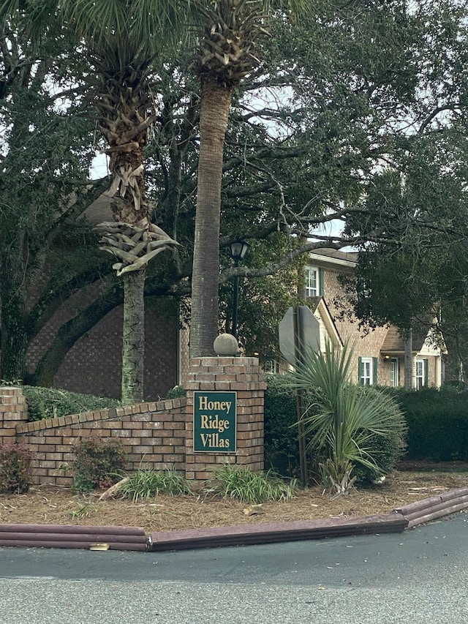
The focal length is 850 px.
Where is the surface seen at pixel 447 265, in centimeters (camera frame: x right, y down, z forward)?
(473, -103, 1883)

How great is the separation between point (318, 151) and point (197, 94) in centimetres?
273

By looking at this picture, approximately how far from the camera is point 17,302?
19297 millimetres

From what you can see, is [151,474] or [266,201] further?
[266,201]

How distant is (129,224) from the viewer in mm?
13422

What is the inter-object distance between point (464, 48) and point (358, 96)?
107 inches

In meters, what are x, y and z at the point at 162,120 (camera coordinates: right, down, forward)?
(-1.46, -3.91, 17.41)

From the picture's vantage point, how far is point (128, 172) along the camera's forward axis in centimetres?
1341

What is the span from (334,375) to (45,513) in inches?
156

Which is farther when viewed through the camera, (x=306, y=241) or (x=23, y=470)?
(x=306, y=241)

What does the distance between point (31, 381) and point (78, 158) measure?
6.15 meters

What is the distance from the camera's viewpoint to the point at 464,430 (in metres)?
16.2

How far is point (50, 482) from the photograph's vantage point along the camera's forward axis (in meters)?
11.3

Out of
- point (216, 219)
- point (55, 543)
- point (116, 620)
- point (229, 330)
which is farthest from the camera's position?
point (229, 330)

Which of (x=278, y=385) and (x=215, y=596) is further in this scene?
(x=278, y=385)

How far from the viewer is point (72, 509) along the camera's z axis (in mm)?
9555

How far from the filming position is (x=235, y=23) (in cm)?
1280

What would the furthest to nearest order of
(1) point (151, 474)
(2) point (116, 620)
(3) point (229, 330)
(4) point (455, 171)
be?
1. (3) point (229, 330)
2. (4) point (455, 171)
3. (1) point (151, 474)
4. (2) point (116, 620)

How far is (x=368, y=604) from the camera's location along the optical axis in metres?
6.22

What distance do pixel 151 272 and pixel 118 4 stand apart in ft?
29.4

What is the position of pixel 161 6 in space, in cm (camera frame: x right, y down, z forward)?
(-102, -430, 1200)

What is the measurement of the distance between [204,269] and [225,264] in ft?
26.4

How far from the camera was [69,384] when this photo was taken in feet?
79.3
